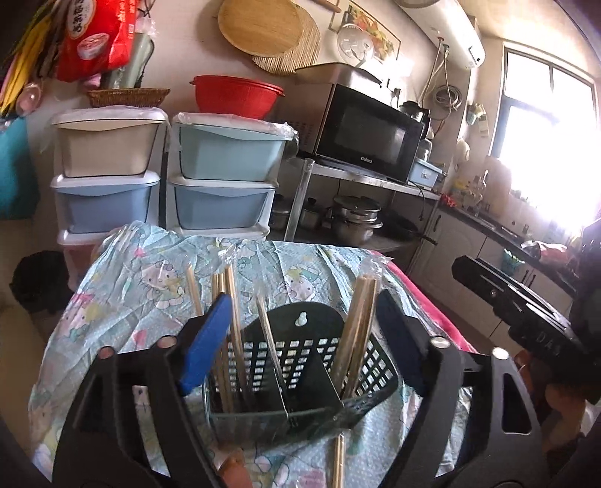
the dark green perforated utensil basket at pixel (312, 360) vs the cartoon-print tablecloth at pixel (123, 300), which is further away
cartoon-print tablecloth
Guess how far the microwave at pixel (367, 134) is from the lens. (in m) Digits only.
0.711
Compute the depth of pixel (461, 125) in camera coordinates. (in m) Digits only.
1.365
Can you estimate how far pixel (442, 274) is from the dark green perforated utensil basket at pixel (312, 360)? (in m) Digits only.
1.564
Is pixel (470, 237) in excess of 0.56 meters from the lens? (Y/N)
Y
